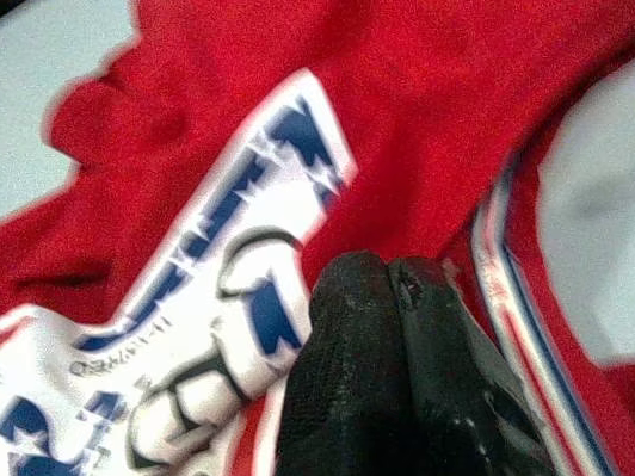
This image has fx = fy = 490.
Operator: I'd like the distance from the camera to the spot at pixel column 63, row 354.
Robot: 200 millimetres
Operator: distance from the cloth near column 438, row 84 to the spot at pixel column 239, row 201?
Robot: 85 millimetres
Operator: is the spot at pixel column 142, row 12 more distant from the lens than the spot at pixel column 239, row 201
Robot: Yes
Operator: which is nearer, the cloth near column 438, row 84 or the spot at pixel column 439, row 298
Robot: The spot at pixel column 439, row 298
